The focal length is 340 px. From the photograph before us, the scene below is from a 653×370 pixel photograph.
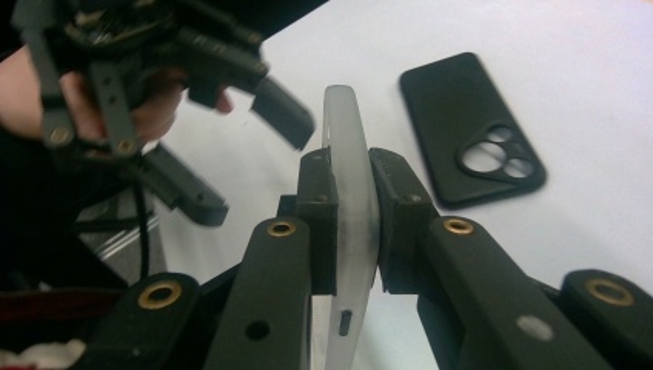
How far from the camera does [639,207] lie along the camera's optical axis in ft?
0.683

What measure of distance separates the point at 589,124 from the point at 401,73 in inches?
6.84

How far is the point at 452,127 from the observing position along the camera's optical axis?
0.279 metres

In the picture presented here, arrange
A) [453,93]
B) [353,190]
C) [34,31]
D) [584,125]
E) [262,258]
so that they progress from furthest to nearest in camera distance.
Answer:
1. [453,93]
2. [584,125]
3. [34,31]
4. [353,190]
5. [262,258]

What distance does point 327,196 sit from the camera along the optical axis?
80mm

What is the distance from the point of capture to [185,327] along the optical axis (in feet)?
0.174

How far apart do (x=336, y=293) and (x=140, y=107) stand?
0.173m

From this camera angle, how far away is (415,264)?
0.082 metres

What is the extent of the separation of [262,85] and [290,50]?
30.8cm

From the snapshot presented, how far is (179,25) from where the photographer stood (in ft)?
0.582

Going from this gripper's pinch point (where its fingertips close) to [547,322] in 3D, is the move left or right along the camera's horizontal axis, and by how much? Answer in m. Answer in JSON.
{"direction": "right", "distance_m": 0.024}

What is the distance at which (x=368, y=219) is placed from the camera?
85 millimetres

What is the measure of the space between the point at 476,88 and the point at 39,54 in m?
0.298

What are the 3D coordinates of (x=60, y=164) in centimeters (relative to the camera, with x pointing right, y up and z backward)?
(-10.8, 0.8, -13.5)

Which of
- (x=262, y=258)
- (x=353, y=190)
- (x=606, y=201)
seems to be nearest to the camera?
(x=262, y=258)

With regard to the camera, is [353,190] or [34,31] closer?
[353,190]

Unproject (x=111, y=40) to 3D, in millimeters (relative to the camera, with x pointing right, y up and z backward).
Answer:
(-96, 64, -149)

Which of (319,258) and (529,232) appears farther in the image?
(529,232)

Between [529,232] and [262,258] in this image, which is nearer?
[262,258]

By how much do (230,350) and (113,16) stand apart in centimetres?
17.2

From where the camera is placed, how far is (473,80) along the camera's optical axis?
301 mm

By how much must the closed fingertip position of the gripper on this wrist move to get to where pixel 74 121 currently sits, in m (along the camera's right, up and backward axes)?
(-0.111, 0.032, -0.022)

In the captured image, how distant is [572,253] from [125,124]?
0.255m

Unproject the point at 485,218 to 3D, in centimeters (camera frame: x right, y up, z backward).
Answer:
(11.3, -2.4, -23.6)

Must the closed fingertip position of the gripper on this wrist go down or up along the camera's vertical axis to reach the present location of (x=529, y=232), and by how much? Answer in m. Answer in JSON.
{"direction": "down", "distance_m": 0.025}

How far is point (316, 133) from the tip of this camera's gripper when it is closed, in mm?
239

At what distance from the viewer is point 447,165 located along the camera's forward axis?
259 mm
